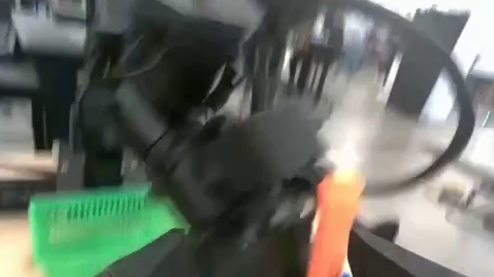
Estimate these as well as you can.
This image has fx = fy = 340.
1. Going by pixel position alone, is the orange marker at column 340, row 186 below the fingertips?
no
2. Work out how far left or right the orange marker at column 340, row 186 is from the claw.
right by 36mm
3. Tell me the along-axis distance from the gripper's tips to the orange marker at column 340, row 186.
approximately 43mm
